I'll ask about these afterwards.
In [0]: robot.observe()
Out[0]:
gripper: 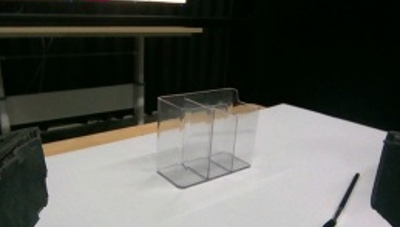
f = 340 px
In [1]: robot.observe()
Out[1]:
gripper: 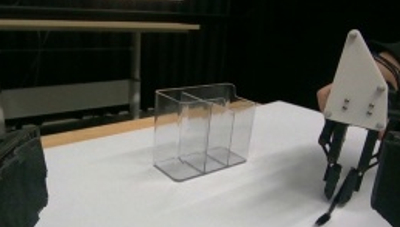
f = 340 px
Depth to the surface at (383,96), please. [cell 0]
114.1 centimetres
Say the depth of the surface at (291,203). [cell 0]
39.1 centimetres
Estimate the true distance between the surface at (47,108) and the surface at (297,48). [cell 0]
125.2 centimetres
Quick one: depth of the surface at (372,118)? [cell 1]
30.9 centimetres
